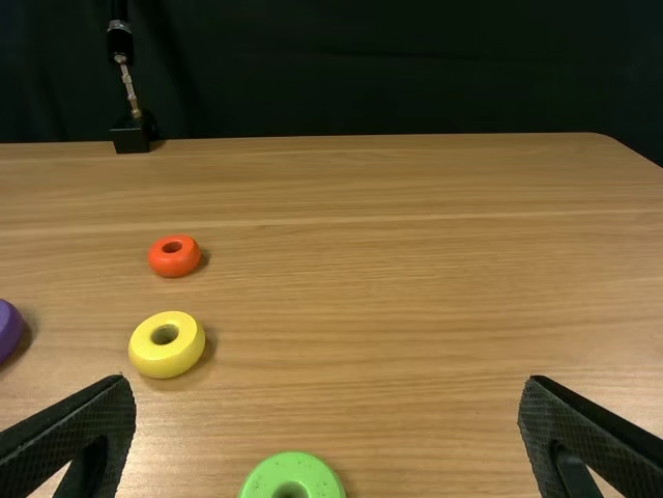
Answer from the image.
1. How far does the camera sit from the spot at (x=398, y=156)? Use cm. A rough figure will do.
About 54 cm.
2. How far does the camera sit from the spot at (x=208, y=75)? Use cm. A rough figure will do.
About 64 cm.
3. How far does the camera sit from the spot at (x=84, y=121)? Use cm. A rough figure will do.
About 69 cm.
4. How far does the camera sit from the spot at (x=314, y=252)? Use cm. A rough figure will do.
About 37 cm.
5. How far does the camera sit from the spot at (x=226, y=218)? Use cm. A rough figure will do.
About 42 cm.
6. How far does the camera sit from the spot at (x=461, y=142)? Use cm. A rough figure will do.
About 58 cm.
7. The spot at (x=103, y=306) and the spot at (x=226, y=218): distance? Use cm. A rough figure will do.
About 15 cm.
